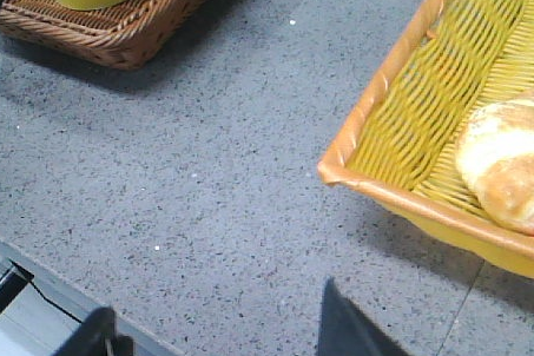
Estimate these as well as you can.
the yellow basket at pixel (502, 26) vertical misalignment, end effector frame (centimeters): up 3
the yellow basket at pixel (502, 26) offset left or right (centimeters): right 21
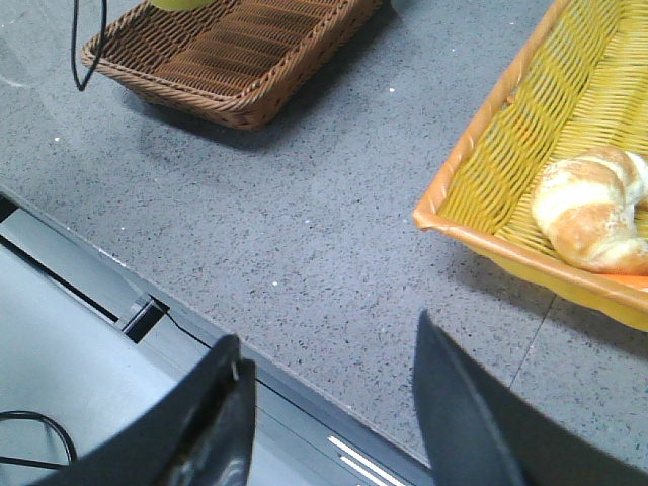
the yellow basket at pixel (572, 93) vertical misalignment, end effector frame (centimeters): up 3
the yellow basket at pixel (572, 93) offset left or right (centimeters): right 21
